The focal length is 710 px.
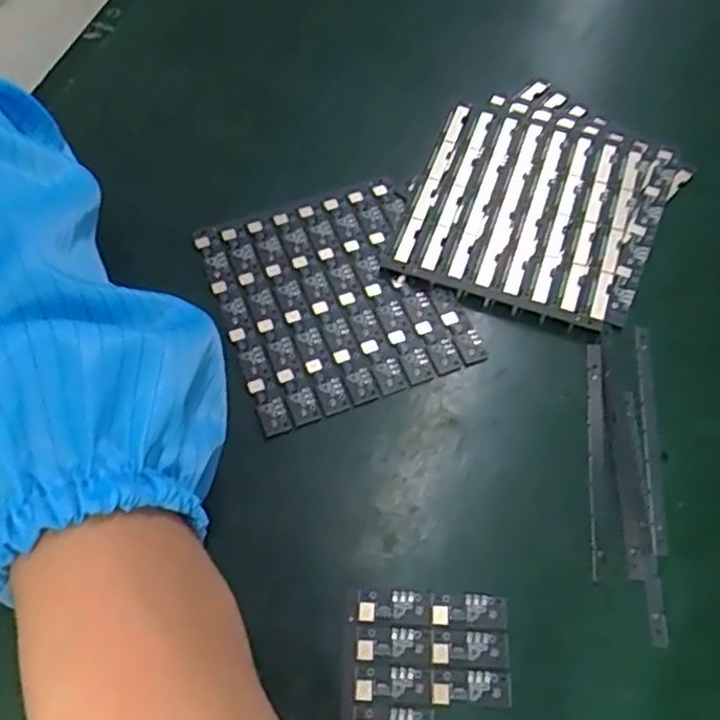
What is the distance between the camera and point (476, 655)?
237 millimetres

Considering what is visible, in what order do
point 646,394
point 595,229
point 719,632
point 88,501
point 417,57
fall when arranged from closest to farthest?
point 88,501
point 719,632
point 646,394
point 595,229
point 417,57

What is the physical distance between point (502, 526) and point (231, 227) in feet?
0.569

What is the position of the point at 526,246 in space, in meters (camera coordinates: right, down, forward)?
(0.073, -0.050, 0.311)

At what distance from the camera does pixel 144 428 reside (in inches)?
7.27

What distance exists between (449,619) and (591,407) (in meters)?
0.100

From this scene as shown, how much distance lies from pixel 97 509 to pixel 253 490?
10.1 cm

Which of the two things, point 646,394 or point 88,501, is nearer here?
point 88,501

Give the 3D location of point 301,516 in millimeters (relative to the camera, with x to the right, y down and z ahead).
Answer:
(-21, 57, 260)

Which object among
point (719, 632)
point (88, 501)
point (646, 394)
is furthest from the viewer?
point (646, 394)

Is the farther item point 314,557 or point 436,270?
point 436,270

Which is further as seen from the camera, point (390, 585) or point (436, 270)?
point (436, 270)

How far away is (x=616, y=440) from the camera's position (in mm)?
275

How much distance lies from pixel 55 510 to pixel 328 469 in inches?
4.81

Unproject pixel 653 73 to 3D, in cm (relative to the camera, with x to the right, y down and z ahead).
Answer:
(18.5, -18.0, 44.5)

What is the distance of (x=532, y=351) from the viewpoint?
292 millimetres

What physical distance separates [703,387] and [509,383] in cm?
8.0

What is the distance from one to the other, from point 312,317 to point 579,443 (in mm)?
119

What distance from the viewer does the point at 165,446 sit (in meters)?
0.190

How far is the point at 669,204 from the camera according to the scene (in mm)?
325

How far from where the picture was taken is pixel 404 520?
0.260m

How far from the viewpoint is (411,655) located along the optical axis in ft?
0.776

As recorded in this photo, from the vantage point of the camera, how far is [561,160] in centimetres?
33.2
